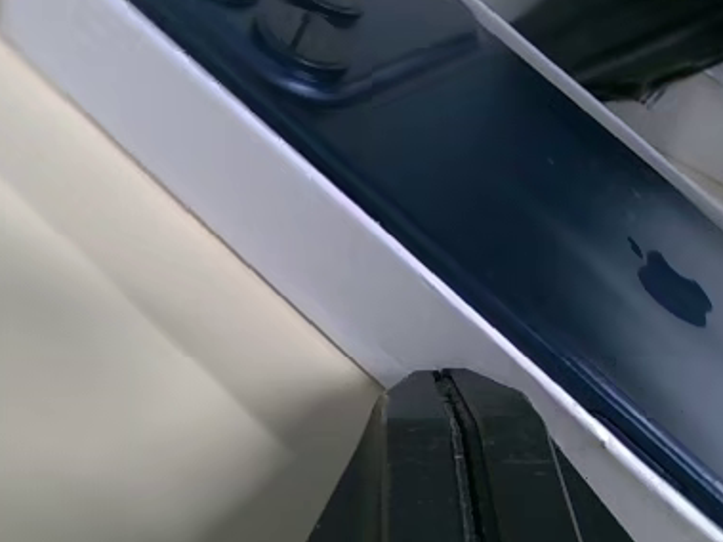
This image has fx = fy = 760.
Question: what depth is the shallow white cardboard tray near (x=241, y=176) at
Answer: 4.1 in

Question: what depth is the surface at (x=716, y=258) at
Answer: 5.8 in

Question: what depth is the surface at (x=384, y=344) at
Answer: 4.1 in

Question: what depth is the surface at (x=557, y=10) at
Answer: 6.9 in

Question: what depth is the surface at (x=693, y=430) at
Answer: 3.9 in

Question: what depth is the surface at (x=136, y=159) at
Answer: 4.5 in

